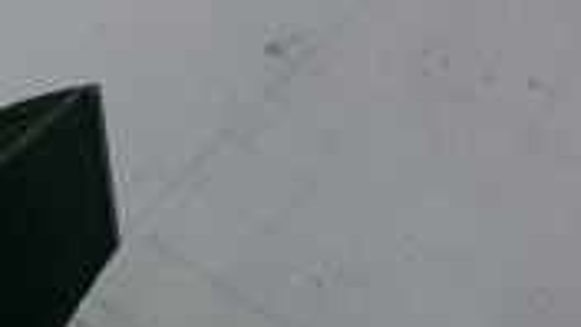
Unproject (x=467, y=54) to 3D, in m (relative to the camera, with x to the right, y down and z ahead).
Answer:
(0.062, -0.038, 0.244)

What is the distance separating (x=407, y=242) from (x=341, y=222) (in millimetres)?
19

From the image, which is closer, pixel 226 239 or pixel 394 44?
pixel 226 239

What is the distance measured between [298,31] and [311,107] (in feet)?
0.121

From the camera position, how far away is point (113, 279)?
18.8cm

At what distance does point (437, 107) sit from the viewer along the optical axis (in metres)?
0.228

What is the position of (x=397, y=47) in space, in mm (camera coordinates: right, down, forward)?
(38, -40, 246)

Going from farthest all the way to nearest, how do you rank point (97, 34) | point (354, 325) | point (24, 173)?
point (97, 34) > point (354, 325) > point (24, 173)

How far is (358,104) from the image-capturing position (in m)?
0.227

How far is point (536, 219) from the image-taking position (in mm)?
200

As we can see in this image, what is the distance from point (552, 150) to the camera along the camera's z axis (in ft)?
0.711

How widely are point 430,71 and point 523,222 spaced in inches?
2.55

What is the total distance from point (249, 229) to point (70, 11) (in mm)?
110

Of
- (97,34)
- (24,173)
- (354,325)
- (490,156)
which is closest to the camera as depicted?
(24,173)

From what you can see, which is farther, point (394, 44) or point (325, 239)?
point (394, 44)

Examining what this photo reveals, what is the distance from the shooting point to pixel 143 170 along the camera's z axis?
0.687 feet

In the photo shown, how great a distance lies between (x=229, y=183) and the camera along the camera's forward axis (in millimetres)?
207

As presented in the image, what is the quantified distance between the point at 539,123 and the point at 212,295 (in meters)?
0.115

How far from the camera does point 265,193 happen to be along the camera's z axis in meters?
0.205

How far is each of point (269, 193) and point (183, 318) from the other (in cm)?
4.2

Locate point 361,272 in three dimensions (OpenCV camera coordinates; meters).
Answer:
(0.019, 0.028, 0.189)

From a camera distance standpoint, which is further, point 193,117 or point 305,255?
point 193,117

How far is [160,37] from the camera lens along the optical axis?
9.68 inches
